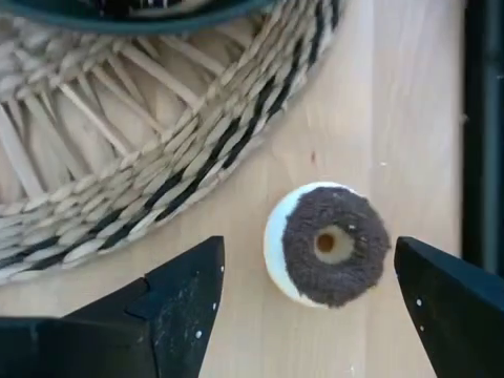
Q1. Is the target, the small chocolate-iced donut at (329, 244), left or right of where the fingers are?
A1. right

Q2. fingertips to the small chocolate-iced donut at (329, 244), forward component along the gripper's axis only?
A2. 1.6 centimetres

